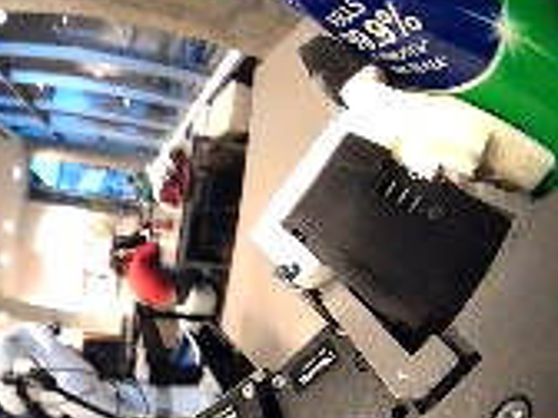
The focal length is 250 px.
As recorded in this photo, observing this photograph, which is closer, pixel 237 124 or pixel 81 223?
pixel 237 124

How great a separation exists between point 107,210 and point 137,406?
6.593m

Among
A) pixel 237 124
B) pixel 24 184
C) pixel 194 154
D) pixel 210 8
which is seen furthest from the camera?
pixel 24 184

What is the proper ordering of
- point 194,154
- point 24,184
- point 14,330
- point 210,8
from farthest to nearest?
point 24,184
point 194,154
point 210,8
point 14,330

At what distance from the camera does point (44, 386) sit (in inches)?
10.99

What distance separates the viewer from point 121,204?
19.118ft

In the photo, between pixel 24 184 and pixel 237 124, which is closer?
pixel 237 124

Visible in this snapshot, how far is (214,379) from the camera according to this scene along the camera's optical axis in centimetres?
61.2

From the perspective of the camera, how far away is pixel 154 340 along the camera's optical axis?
3.269 ft

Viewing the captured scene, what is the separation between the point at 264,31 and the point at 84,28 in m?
2.244

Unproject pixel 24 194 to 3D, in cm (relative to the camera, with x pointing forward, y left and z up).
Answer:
(420.3, 626.4, 41.9)

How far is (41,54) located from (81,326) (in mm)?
5961

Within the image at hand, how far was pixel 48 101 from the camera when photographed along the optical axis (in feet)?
9.739

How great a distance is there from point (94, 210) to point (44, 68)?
4.145 m

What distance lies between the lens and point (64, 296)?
14.463ft

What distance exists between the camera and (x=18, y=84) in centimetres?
229.6

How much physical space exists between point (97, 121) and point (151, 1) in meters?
4.097

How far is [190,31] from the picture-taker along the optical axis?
1295 millimetres

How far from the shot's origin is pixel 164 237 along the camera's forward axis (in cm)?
202.0

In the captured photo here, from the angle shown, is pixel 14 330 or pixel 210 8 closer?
pixel 14 330

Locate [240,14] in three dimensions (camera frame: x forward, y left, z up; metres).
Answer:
(1.254, 0.134, 1.127)

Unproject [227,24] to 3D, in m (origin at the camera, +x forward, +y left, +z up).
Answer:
(1.306, 0.226, 1.110)

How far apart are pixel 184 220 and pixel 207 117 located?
4.719ft
